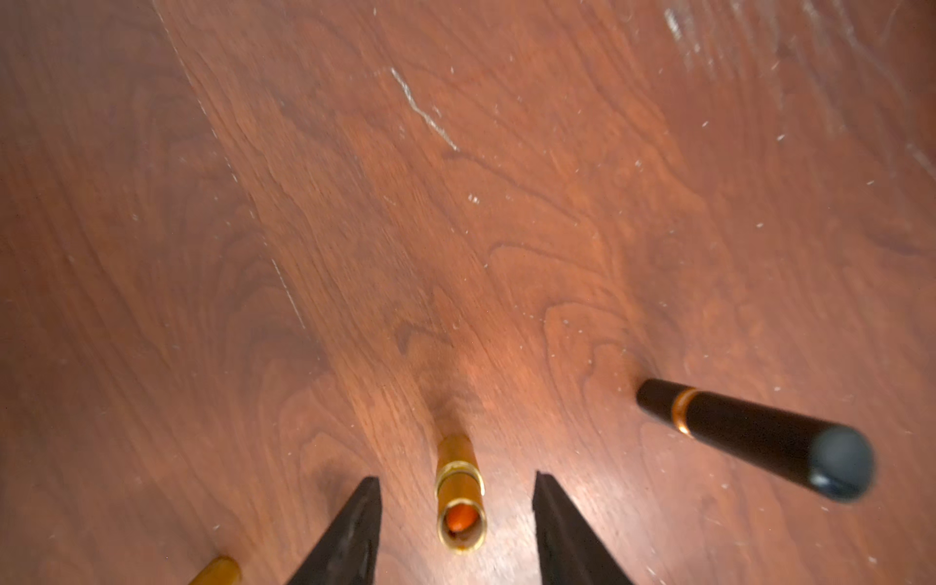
> How much does the wrist need to advance for the fingertips to be even with the upright gold metal lipstick tube near (459, 498)? Give it in centimeters.
0.9 cm
> Before grasping, in my camera's picture, do I need to go up or down to point straight at the upright gold metal lipstick tube near (459, 498)?
A) down B) up
A
